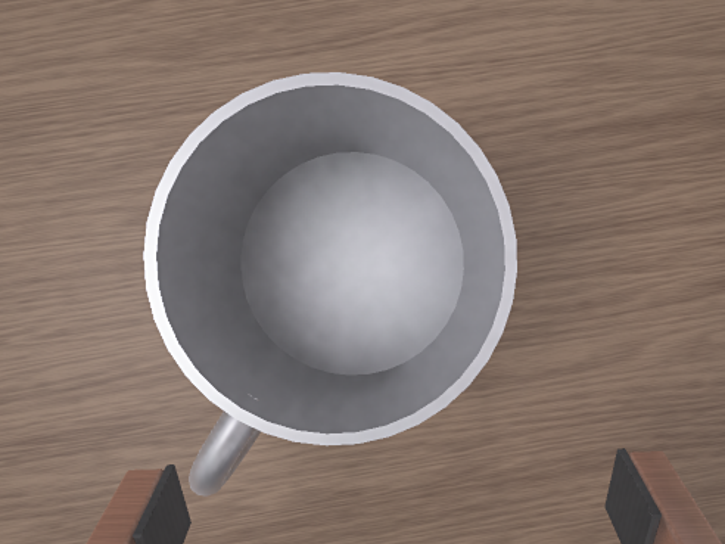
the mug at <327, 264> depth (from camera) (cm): 21.0
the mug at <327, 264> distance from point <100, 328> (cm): 9.2
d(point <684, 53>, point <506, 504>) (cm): 19.2
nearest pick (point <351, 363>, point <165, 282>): point <165, 282>
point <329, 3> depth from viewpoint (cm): 21.4
